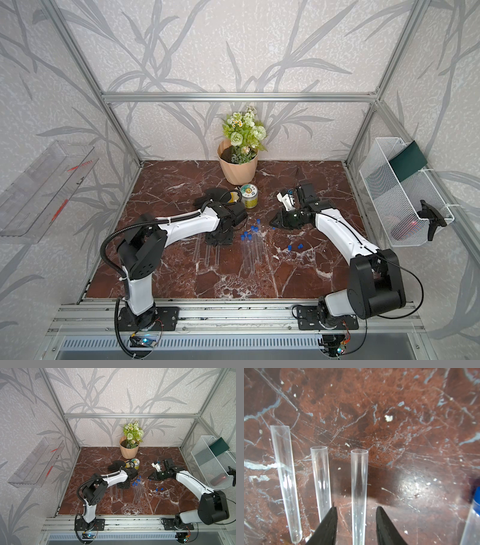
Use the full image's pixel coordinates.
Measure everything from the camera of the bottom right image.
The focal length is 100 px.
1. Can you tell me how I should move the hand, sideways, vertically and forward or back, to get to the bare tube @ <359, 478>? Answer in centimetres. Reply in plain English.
Roughly 0.3 centimetres to the right, 2.3 centimetres up and 1.9 centimetres forward.
